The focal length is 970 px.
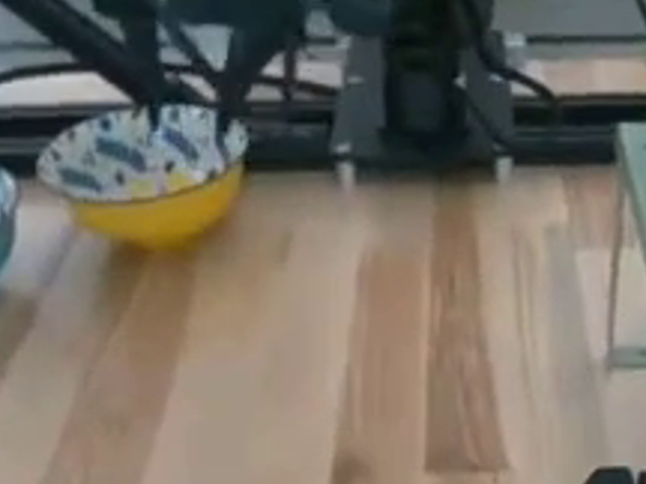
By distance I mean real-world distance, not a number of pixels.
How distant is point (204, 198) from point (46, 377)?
0.451 ft

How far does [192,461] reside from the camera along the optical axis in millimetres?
476

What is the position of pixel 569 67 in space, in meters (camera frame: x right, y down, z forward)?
(0.202, -0.144, 0.797)

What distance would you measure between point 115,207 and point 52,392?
116mm

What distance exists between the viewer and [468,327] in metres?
0.536

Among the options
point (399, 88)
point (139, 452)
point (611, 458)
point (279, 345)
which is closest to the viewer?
point (611, 458)

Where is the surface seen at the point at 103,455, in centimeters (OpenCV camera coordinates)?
(-10.2, 10.3, 48.9)

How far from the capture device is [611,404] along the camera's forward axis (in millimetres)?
469

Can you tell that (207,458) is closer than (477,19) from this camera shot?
Yes

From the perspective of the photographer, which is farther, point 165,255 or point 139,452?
point 165,255

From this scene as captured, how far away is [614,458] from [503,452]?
0.053 metres

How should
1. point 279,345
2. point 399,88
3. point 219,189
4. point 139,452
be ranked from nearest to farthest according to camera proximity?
point 139,452 → point 279,345 → point 219,189 → point 399,88

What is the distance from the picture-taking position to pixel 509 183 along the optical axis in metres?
0.660

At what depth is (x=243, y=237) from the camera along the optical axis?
2.098ft

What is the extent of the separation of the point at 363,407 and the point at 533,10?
280.0 centimetres

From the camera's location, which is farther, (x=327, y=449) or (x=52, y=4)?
(x=52, y=4)

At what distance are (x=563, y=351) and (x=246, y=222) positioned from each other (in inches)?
9.30

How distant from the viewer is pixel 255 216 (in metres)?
0.659

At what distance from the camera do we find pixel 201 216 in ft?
2.025

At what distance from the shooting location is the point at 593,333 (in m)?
0.516

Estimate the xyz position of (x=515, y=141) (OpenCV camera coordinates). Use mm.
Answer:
(134, -70, 675)

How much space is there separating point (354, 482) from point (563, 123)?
355 mm

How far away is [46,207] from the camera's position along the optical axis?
0.696 metres
